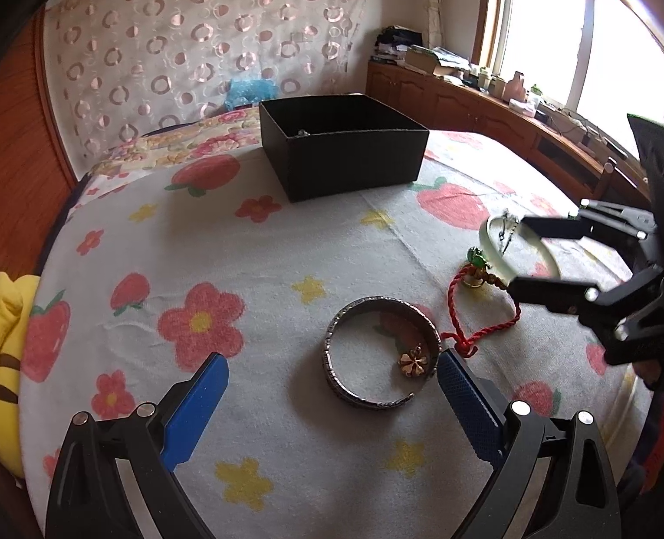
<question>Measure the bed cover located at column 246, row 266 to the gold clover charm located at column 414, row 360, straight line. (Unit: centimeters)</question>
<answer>Approximately 11.4cm.</answer>
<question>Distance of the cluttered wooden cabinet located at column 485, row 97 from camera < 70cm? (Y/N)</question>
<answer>N</answer>
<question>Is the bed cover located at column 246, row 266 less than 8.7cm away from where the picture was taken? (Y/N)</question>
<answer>N</answer>
